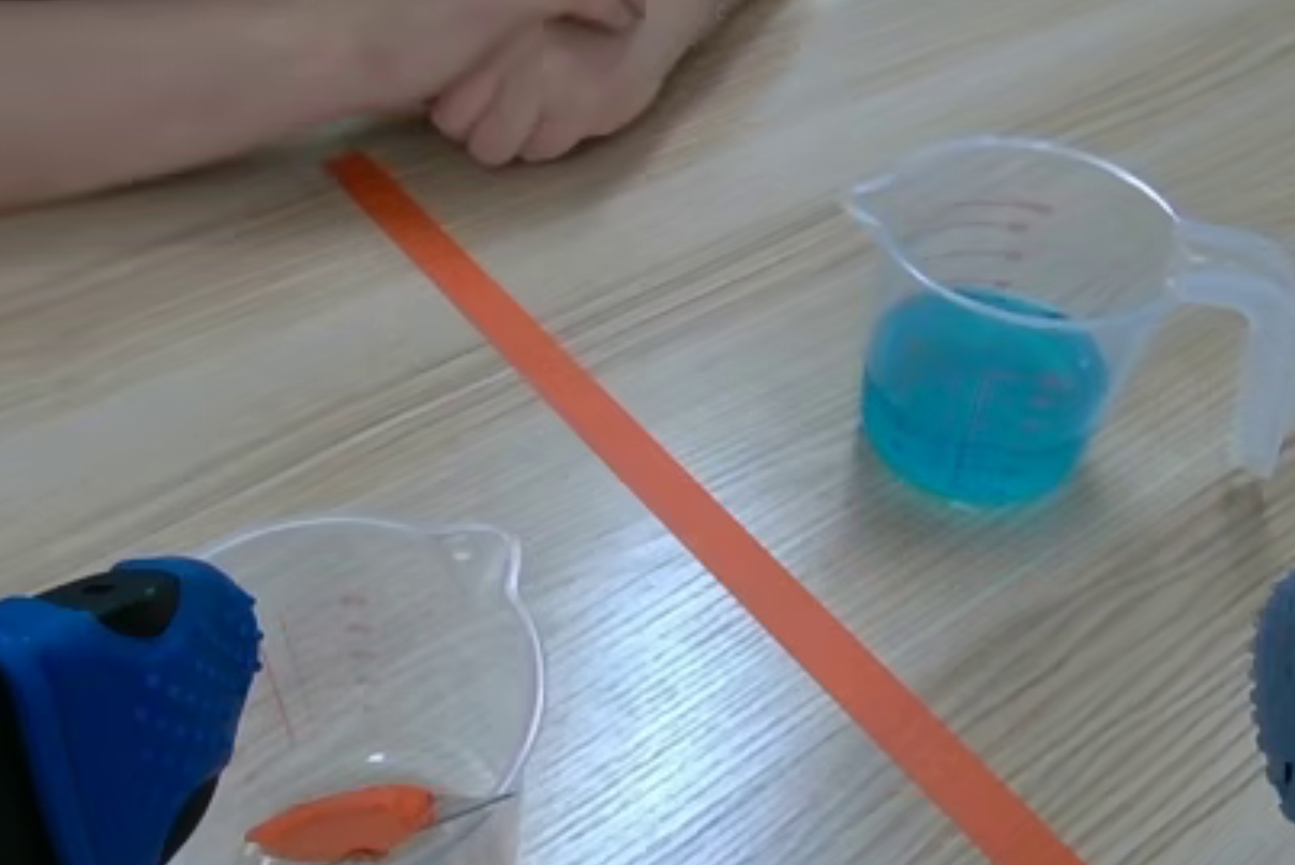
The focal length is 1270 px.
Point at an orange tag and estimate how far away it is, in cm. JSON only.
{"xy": [358, 824], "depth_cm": 32.7}
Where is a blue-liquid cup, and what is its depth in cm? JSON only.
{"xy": [1036, 262], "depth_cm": 41.9}
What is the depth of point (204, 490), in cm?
40.5
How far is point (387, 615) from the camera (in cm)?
29.4
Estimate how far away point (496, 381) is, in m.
0.44
